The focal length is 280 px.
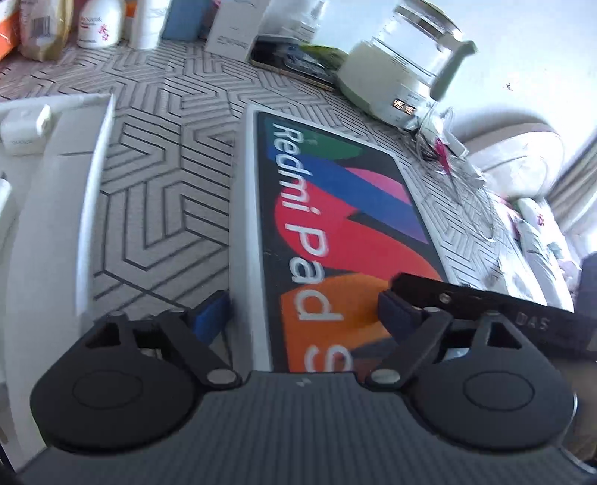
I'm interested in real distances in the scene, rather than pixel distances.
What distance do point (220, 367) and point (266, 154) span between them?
14.8 centimetres

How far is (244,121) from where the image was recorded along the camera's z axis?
19.9cm

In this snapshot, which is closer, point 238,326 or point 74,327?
point 74,327

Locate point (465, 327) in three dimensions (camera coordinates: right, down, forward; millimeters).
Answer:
(58, 34, 82)

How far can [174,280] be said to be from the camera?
0.150 meters

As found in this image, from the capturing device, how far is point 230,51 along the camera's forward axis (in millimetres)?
351

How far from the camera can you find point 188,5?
0.290m

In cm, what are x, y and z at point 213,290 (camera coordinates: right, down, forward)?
(-5.3, 3.5, 15.8)

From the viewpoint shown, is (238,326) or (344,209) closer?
(238,326)

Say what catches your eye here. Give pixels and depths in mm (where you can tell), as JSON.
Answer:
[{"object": "flat white Redmi Pad box", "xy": [335, 231], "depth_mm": 169}, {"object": "open white box tray", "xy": [56, 209]}]

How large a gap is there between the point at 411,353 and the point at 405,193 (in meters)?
0.189

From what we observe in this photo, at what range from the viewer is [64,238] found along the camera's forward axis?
99 millimetres

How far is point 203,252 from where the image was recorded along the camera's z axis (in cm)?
17.0

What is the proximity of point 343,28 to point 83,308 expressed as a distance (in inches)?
23.39

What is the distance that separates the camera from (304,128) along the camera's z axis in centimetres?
22.3

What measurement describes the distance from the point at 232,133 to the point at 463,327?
24.8 centimetres

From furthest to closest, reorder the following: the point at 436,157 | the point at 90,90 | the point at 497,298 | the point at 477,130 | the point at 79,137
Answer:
the point at 477,130 > the point at 436,157 > the point at 90,90 > the point at 79,137 > the point at 497,298

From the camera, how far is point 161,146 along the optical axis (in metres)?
0.203
